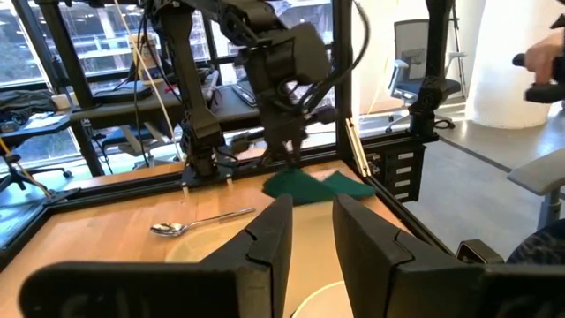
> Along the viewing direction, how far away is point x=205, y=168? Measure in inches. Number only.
27.6
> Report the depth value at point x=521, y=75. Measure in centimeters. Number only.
239.8
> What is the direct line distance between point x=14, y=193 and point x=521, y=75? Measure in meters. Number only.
4.567
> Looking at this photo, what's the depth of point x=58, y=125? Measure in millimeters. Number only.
1577
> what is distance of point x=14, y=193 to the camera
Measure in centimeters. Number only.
255.6
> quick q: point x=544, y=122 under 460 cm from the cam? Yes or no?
yes
